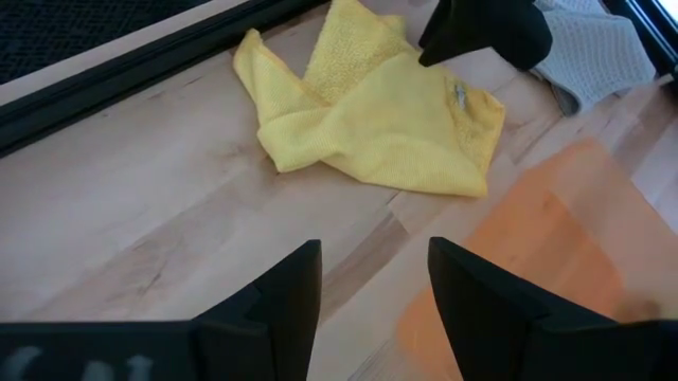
Looking at this frame, how far are the fingertips from the yellow towel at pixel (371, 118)?
Options: 7.9 in | 4.1 in
Answer: 7.9 in
